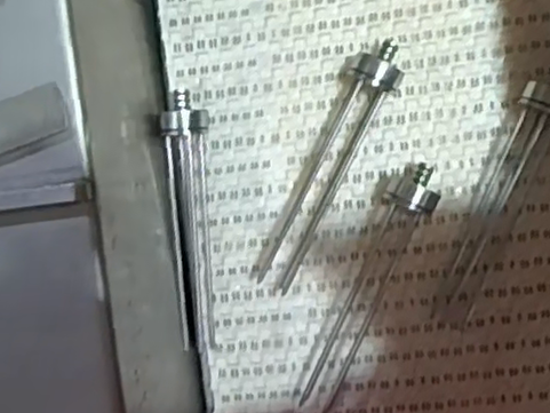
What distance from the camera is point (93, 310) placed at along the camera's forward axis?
1.505ft

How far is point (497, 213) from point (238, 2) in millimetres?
253

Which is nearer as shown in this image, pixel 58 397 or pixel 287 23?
pixel 58 397

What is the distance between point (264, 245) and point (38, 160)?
0.201 metres

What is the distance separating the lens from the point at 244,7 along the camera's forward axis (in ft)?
1.963

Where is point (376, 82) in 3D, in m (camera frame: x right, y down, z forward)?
(0.072, -0.088, 0.553)

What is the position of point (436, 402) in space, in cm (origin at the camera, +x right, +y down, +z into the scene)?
(12.1, 14.7, 58.4)

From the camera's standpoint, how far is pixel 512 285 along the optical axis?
573 millimetres

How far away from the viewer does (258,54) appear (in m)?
0.597

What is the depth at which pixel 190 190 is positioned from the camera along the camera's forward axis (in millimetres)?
594

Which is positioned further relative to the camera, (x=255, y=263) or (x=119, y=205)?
(x=255, y=263)

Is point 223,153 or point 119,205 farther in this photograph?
point 223,153

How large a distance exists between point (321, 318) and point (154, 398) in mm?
142

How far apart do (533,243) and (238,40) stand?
10.59 inches

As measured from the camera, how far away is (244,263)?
0.605 m

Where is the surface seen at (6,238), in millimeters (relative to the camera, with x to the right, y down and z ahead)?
(-159, 19, 463)

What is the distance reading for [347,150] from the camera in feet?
1.920

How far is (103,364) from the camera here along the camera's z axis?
0.461 meters

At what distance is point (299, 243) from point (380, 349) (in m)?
0.101

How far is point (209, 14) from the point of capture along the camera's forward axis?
0.601 m

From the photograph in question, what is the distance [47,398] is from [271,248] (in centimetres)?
20.6
